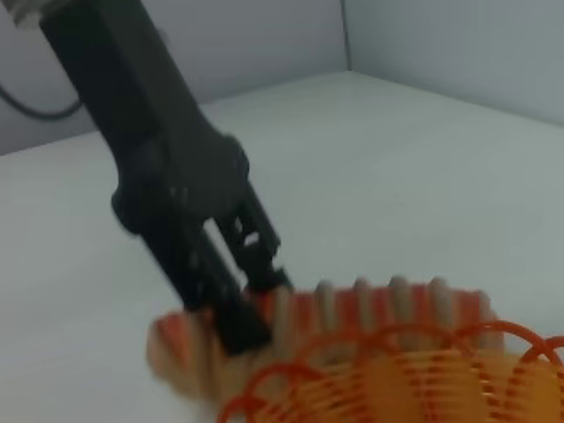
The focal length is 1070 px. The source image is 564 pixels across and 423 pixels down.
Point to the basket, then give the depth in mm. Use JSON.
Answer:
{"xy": [480, 363], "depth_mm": 381}

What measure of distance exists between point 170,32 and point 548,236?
0.489 metres

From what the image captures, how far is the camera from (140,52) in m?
0.382

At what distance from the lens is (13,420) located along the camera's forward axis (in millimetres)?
480

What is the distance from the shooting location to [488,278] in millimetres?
542

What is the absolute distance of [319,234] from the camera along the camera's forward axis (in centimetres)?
63.4

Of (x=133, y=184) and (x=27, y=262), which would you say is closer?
(x=133, y=184)

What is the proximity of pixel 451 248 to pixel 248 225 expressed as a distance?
19.5 centimetres

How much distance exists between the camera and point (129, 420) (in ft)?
1.515

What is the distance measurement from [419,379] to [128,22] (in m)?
0.164

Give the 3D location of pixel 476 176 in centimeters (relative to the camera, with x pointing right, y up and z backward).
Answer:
(12.6, 2.3, -69.2)

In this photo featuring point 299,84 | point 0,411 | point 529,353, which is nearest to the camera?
point 529,353

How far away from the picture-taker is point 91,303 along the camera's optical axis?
0.591 meters

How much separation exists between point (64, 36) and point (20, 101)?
0.572 metres

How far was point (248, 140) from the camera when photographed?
33.41 inches

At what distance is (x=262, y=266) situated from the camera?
1.405ft

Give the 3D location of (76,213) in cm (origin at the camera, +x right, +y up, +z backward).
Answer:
(-13.9, -0.2, -74.3)

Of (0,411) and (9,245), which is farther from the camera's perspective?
(9,245)

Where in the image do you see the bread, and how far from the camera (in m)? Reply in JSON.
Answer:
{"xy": [356, 312], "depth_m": 0.419}
